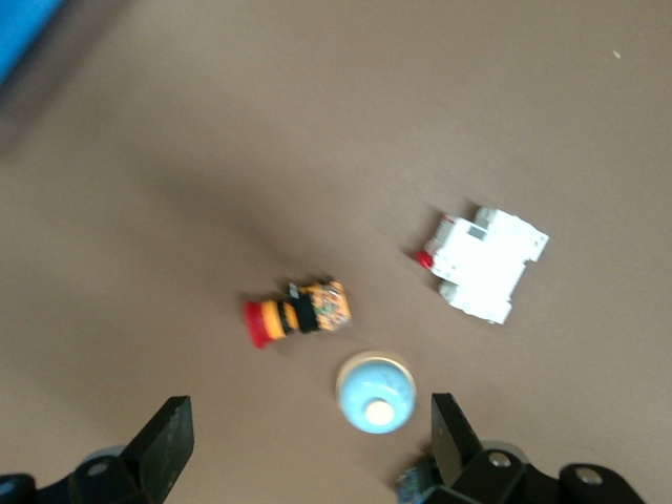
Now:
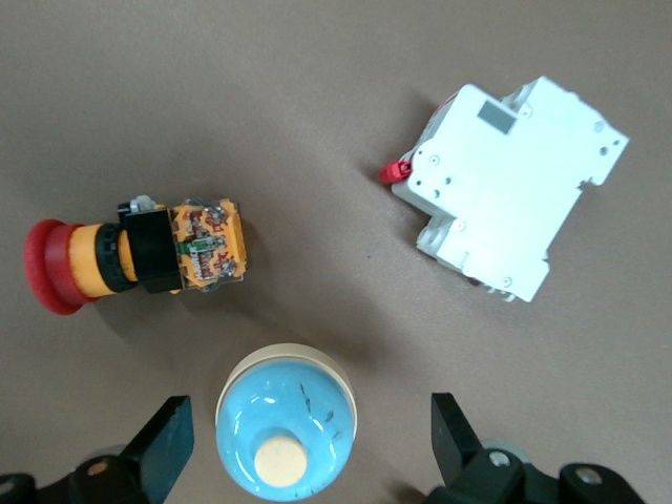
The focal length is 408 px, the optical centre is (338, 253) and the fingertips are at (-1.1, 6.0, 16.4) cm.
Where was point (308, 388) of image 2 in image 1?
[387, 375]
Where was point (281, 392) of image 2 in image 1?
[374, 379]
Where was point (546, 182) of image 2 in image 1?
[505, 262]
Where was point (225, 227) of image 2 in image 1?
[338, 298]
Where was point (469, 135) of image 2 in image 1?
[463, 244]
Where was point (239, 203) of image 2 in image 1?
[339, 278]
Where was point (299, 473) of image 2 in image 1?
[389, 418]
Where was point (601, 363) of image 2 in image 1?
[551, 350]
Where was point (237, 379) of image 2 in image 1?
[348, 373]
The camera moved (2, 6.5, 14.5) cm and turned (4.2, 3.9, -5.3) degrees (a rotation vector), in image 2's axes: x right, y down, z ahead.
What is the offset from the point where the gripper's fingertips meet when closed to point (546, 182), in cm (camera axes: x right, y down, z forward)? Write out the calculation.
In image 1: (505, 262)
Lens distortion: small
With the camera's turn undone = (505, 262) rotated by (-4.2, -3.9, 5.3) degrees = (471, 305)
Disparity in y = 305 - 182 = 123 px
Pixels from centre = 305 - 253 = 52 px
Depth = (focal length · move down - pixels from centre · move ahead) / disparity = (408 · 6.5 - 52 · 14.5) / 123 = (2652 - 754) / 123 = 1898 / 123 = 15.4 cm
Right of the camera = (x - centre x) · depth / focal length = (546 - 338) · 15.4 / 408 = 7.9 cm
Down from the camera = (y - centre y) · depth / focal length = (182 - 253) · 15.4 / 408 = -2.7 cm
From the fingertips = (right, down, depth) - fingertips = (7.9, -2.7, 15.4) - (-1.1, 6.0, 16.4) = (9.0, -8.7, -1.0) cm
Between the fingers? no
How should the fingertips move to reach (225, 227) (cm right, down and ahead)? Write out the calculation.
In image 1: (338, 298)
Lens distortion: small
With the camera's turn undone = (338, 298) rotated by (-4.2, -3.9, 5.3) degrees = (304, 327)
Disparity in y = 327 - 227 = 100 px
Pixels from centre = 327 - 253 = 74 px
Depth = (focal length · move down - pixels from centre · move ahead) / disparity = (408 · 6.5 - 74 · 14.5) / 100 = (2652 - 1073) / 100 = 1579 / 100 = 15.8 cm
Right of the camera = (x - centre x) · depth / focal length = (225 - 338) · 15.8 / 408 = -4.4 cm
Down from the camera = (y - centre y) · depth / focal length = (227 - 253) · 15.8 / 408 = -1.0 cm
From the fingertips = (right, down, depth) - fingertips = (-4.4, -1.0, 15.8) - (-1.1, 6.0, 16.4) = (-3.3, -7.0, -0.6) cm
Between the fingers? no
